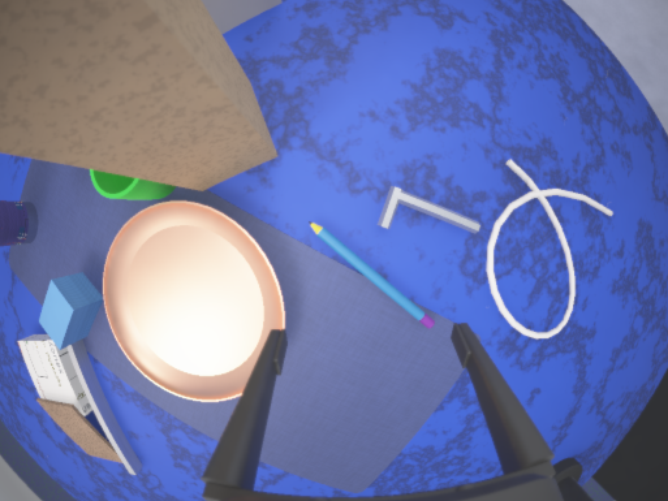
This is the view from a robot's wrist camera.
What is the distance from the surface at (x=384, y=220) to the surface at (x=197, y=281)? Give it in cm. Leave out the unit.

15.0

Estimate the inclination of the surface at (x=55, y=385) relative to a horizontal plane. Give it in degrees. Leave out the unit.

0

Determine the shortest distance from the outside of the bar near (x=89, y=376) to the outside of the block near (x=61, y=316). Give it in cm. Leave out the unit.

0.6

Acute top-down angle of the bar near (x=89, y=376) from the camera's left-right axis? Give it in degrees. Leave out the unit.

79

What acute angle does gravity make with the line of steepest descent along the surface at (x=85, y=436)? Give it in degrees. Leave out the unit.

72

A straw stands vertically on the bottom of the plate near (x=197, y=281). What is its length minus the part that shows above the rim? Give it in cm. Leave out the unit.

1.4

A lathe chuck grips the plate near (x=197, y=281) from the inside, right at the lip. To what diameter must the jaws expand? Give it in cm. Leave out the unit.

16.1

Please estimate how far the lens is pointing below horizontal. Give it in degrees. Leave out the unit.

84

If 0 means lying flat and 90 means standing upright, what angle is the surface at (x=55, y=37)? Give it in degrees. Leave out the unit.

90

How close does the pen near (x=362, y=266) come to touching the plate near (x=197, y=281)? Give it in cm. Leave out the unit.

3.9

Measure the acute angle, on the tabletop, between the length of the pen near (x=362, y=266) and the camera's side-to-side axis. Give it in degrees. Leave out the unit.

40

